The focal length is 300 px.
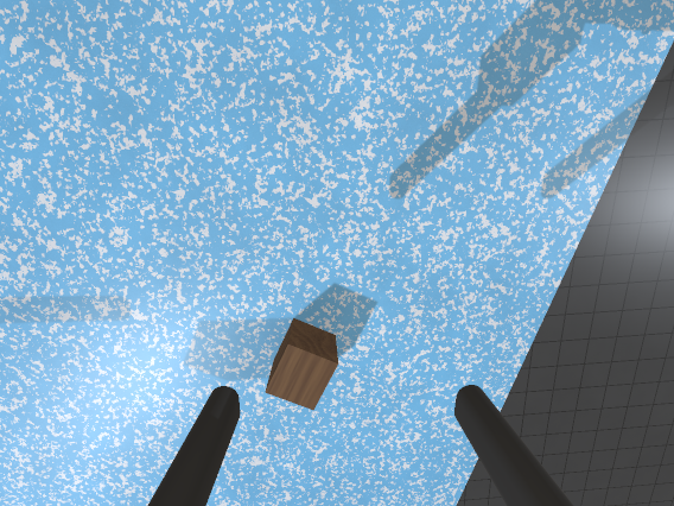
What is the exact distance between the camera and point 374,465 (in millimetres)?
269

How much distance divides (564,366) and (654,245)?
0.12m

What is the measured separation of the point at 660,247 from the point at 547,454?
20.8 cm

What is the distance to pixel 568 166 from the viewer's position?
0.22 meters

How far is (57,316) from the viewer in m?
0.22

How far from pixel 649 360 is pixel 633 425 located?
70mm

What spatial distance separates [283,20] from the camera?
0.19 metres

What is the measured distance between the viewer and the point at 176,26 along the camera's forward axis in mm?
186

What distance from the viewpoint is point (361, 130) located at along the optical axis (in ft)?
0.68

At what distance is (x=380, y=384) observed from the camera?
9.85 inches

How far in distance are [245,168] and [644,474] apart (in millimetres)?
472

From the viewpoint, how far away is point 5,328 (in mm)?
221

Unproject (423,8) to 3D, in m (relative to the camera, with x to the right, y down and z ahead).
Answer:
(0.053, -0.152, 0.193)

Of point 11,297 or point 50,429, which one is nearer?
point 11,297

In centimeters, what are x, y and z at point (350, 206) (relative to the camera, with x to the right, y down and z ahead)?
(0.9, -3.4, 21.6)
